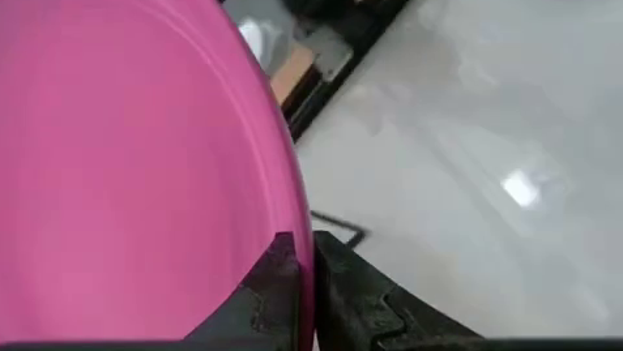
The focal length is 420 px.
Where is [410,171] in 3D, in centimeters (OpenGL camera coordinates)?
(9.7, 0.4, -43.2)

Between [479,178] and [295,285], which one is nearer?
[295,285]

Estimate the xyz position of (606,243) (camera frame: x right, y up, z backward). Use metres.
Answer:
(0.196, -0.045, -0.298)

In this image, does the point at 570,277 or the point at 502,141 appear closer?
the point at 570,277

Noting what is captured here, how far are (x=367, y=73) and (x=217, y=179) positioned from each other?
41.3cm

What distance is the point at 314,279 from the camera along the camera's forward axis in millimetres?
91

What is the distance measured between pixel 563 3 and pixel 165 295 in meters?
0.382

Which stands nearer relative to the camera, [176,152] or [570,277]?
[176,152]

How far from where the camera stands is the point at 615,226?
297 millimetres

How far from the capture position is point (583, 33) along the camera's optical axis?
34.4cm

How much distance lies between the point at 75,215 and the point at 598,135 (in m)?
0.340

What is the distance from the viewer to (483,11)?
1.366ft

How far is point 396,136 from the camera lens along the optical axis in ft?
1.500

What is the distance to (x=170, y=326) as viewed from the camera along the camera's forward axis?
0.142 metres

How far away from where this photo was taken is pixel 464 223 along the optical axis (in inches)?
14.85

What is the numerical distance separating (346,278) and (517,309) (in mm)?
299

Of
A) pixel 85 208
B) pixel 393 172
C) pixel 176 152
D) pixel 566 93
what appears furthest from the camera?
pixel 393 172

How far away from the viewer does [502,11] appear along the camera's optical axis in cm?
40.2

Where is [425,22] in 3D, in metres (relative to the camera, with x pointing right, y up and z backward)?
(0.121, 0.164, -0.466)

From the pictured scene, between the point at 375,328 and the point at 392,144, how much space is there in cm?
40.7

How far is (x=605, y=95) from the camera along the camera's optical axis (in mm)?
322

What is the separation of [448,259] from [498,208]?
60 millimetres

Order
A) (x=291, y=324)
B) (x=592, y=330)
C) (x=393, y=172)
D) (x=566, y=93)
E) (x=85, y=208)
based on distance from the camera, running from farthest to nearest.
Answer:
(x=393, y=172), (x=566, y=93), (x=592, y=330), (x=85, y=208), (x=291, y=324)
